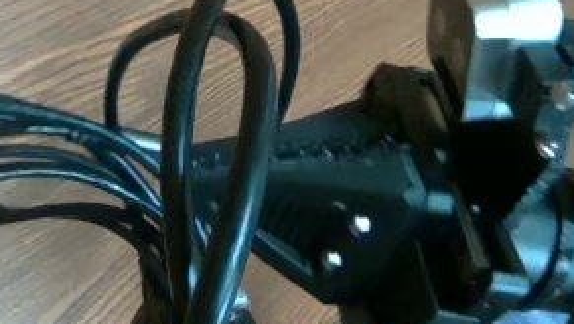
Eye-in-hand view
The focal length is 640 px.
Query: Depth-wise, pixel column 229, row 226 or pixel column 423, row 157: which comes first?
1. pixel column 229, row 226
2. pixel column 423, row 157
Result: 1.
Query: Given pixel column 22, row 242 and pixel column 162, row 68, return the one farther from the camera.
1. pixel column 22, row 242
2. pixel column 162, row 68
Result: 2.
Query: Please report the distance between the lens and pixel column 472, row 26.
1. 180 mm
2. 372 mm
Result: 1.
